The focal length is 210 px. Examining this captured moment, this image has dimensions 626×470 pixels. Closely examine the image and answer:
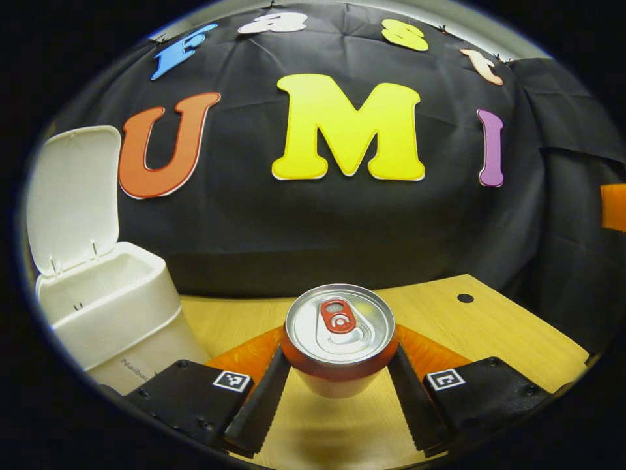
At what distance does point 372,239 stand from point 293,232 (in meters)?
0.177

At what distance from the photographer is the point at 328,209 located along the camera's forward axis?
16.74 inches

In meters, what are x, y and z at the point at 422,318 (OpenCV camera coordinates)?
(0.240, 0.216, 0.385)

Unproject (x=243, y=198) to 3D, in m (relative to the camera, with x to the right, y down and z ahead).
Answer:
(-0.143, -0.083, 0.404)

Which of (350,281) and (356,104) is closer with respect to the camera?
(356,104)

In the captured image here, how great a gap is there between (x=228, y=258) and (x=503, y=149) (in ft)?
2.781

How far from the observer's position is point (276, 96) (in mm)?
357

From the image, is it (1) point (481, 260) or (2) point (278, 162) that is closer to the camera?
(2) point (278, 162)

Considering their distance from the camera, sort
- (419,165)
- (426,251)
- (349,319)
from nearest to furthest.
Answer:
1. (349,319)
2. (419,165)
3. (426,251)

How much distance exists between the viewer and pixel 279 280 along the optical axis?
1.554 ft

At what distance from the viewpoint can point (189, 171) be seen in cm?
37.6

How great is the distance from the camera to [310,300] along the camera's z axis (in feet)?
0.395

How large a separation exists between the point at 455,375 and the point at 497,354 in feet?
1.238

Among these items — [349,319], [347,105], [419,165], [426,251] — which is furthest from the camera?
[426,251]

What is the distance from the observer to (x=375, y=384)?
0.238 metres

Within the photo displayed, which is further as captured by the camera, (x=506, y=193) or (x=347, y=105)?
(x=506, y=193)

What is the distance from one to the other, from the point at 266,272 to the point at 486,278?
70.5cm

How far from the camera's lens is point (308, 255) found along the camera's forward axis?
45.4 centimetres

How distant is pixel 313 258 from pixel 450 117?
0.570m

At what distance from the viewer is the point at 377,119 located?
0.379 m

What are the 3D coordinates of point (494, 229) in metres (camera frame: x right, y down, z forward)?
(0.580, -0.025, 0.484)

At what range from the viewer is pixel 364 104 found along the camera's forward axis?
14.54 inches

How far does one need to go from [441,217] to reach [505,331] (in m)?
0.374
